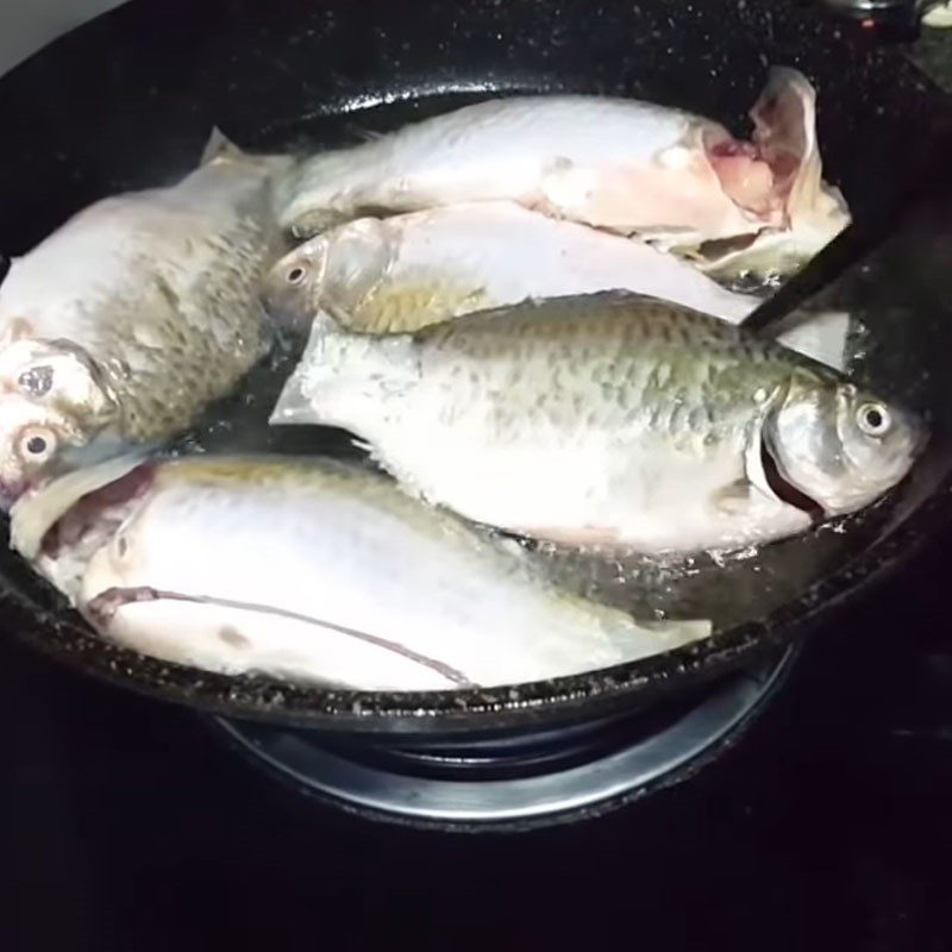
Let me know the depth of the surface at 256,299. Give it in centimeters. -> 84.4 cm or so.
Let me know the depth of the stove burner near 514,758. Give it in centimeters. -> 75.5 cm or so.
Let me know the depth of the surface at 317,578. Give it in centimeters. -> 72.1 cm or so.
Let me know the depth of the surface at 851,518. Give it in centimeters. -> 75.0 cm or so.
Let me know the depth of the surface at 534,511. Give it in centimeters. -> 74.7 cm or so.
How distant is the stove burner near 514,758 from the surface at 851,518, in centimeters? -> That's roughly 12.4 cm.
